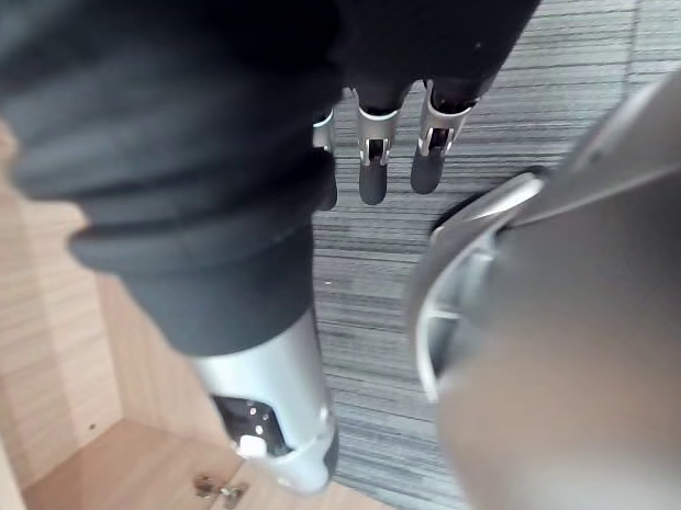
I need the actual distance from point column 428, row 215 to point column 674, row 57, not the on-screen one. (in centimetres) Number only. 36.1
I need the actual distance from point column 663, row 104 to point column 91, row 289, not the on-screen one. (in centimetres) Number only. 87.1
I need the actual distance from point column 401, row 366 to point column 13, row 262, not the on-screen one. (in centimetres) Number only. 71.8
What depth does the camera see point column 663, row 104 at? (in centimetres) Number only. 13.1
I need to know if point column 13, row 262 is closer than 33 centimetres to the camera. No.
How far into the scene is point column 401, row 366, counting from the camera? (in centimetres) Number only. 63.8
